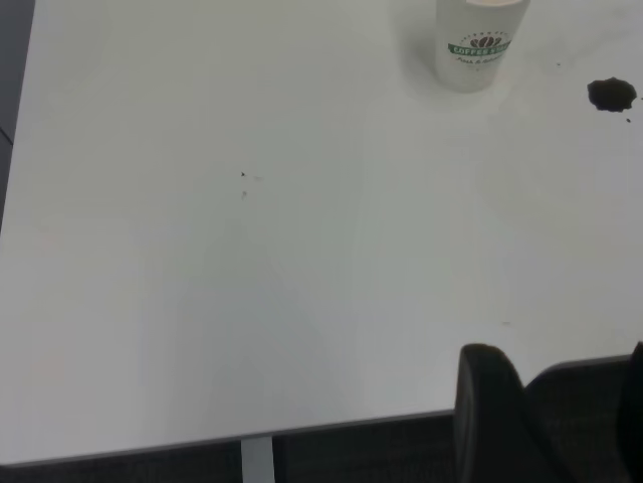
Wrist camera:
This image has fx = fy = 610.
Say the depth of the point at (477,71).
Approximately 565 millimetres.
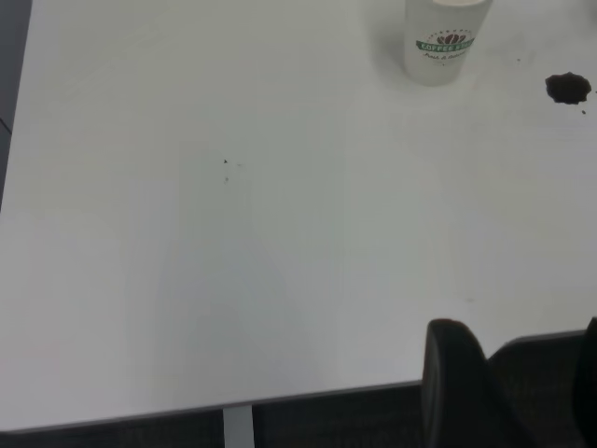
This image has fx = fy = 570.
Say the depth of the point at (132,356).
Approximately 483 millimetres.
